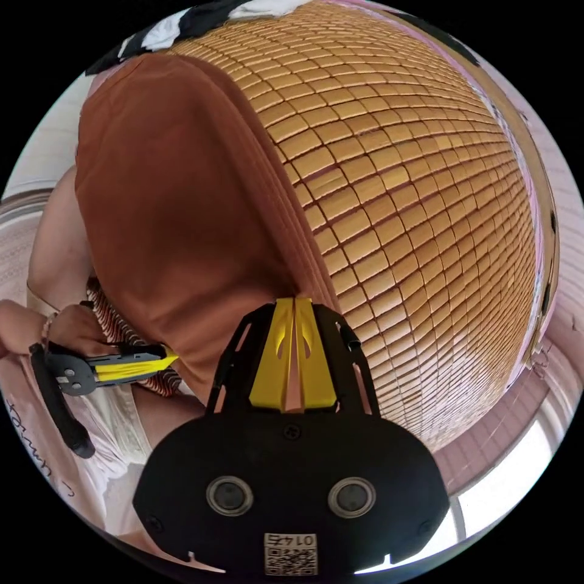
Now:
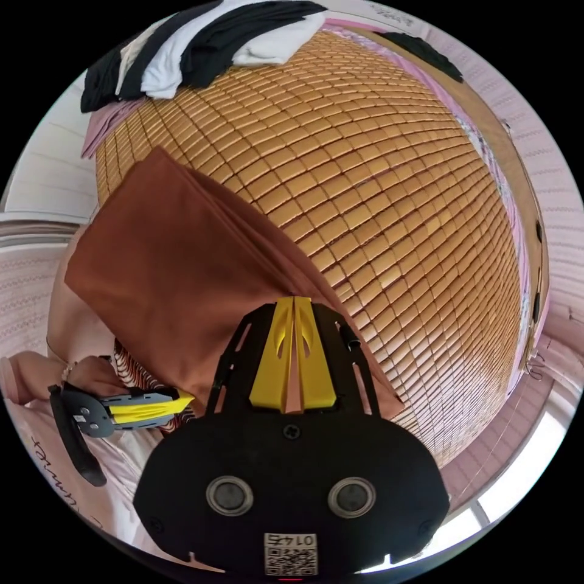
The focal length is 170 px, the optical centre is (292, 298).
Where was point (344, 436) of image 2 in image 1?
on the gripper
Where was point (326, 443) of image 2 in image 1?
on the gripper
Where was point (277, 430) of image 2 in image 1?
on the gripper
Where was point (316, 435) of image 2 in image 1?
on the gripper
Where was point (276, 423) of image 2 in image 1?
on the gripper
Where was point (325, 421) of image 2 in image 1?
on the gripper
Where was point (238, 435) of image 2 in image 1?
on the gripper
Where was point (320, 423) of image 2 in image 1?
on the gripper
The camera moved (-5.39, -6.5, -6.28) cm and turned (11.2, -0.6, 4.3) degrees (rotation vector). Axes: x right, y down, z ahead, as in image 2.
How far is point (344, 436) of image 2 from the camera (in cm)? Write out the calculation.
In image 1: it moves with the camera, so can't triangulate
Depth by eye ≈ 4.2 cm
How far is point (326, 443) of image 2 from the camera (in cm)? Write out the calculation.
In image 1: it moves with the camera, so can't triangulate
Depth by eye ≈ 4.0 cm
